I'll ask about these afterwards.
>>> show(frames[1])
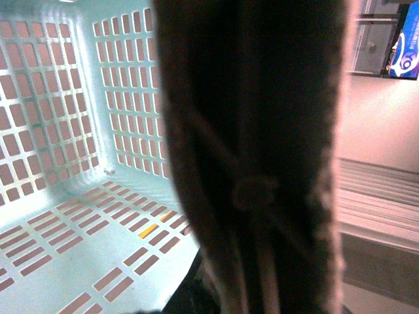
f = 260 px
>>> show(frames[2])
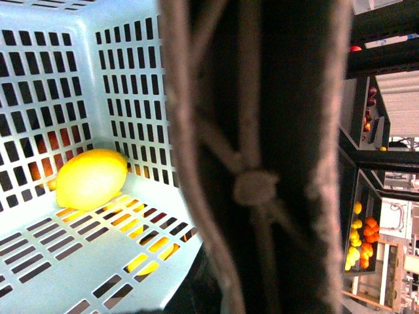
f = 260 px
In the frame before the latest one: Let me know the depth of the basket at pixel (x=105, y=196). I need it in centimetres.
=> 31.0 cm
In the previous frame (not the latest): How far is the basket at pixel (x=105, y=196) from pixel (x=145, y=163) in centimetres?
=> 6.2 cm
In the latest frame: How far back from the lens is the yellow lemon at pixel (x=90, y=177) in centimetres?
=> 28.0 cm
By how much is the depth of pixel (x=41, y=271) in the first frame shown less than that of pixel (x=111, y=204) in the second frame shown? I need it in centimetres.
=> 8.9 cm
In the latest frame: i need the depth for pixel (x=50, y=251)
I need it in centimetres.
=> 24.2 cm
